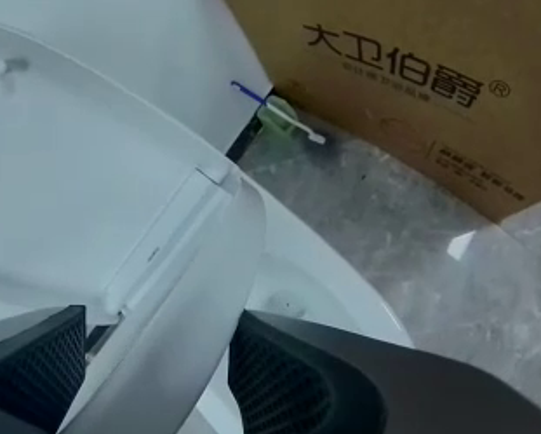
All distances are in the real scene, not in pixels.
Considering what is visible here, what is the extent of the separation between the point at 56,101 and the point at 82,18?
226mm

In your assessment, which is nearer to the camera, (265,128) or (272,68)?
(272,68)

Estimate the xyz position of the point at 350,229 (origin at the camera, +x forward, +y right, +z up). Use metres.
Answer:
(0.813, 0.232, -0.037)

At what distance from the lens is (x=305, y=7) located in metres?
0.41

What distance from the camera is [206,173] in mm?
418

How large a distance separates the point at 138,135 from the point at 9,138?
16.9 cm

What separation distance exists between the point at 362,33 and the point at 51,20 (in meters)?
0.52

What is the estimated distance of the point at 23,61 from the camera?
0.527ft

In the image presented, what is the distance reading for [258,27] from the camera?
54.1cm

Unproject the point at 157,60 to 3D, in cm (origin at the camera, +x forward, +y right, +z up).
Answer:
(45.9, -21.7, 33.3)

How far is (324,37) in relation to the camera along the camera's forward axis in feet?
1.53

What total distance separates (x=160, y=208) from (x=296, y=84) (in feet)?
1.82

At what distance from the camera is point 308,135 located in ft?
2.91

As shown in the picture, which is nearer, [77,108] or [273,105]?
[77,108]

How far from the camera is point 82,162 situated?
275 mm

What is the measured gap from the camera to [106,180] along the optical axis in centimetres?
31.5

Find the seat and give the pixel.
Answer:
(162, 333)
